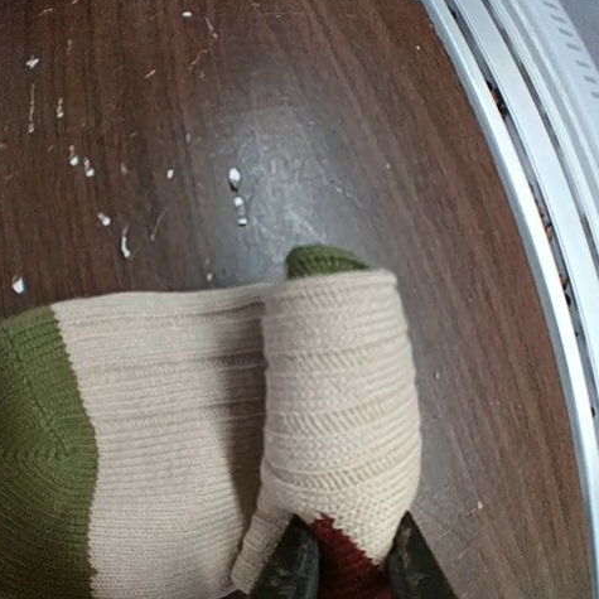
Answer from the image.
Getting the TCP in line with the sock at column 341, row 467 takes 0 centimeters to the left and 3 centimeters up.
